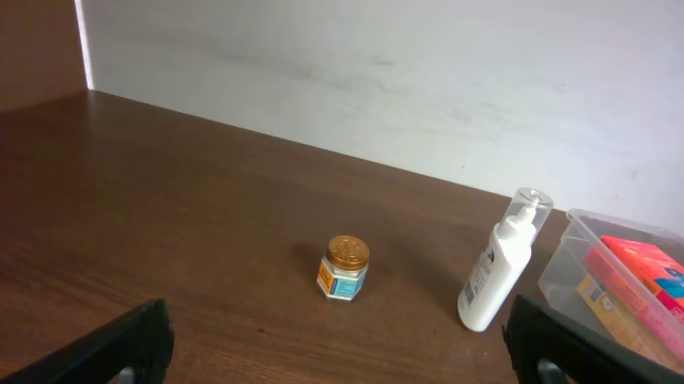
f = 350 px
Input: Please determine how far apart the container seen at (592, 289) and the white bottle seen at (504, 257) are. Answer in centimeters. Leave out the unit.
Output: 12.6
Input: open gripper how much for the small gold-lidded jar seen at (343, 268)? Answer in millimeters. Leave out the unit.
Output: 39
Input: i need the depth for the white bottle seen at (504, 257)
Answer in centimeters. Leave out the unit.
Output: 28.1
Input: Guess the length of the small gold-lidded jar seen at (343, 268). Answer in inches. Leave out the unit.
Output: 2.3
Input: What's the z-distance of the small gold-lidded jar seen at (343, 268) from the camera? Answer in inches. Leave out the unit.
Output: 11.9
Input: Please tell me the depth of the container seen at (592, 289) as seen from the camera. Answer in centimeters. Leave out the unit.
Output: 33.0
